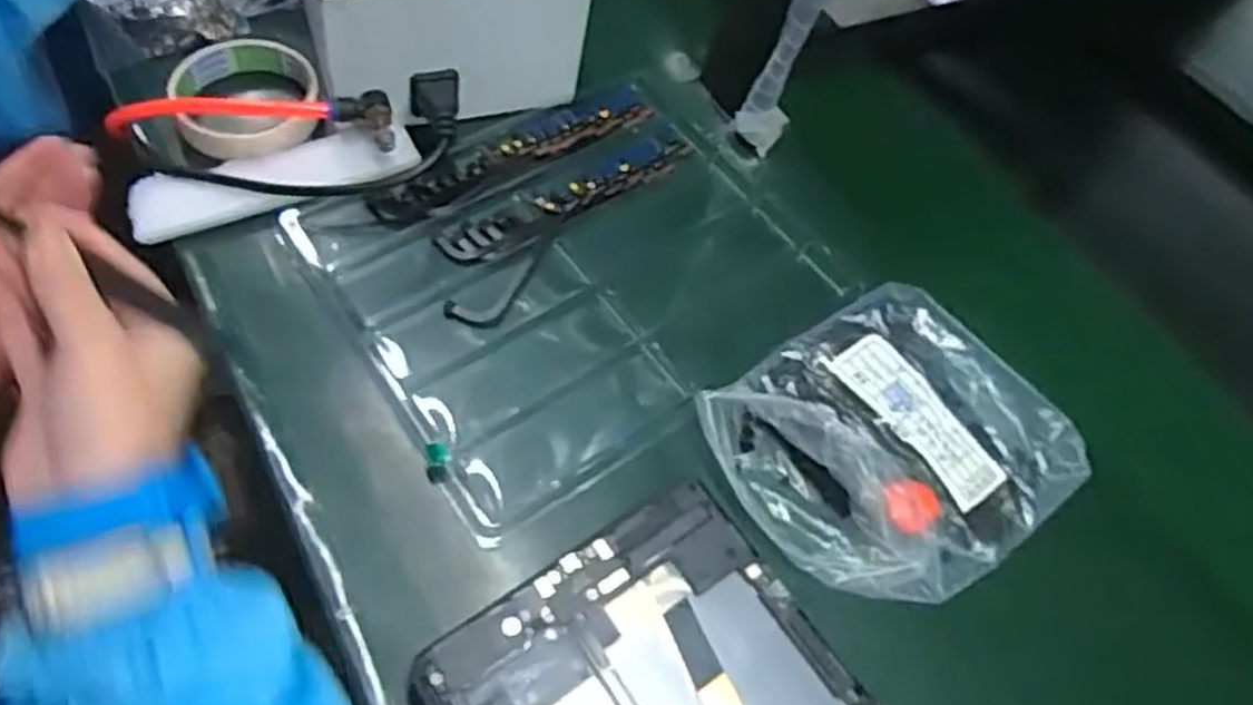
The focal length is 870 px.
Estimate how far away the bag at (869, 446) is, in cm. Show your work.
Opposite edges: (792, 339), (1001, 566)
Physical span ≈ 15.7 cm
Span in pixels = sqrt((1001 - 792)^2 + (566 - 339)^2) = 309 px
Distance from the camera = focal length * physical span / span in pixels = 870 * 15.7 / 309 = 44.2 cm
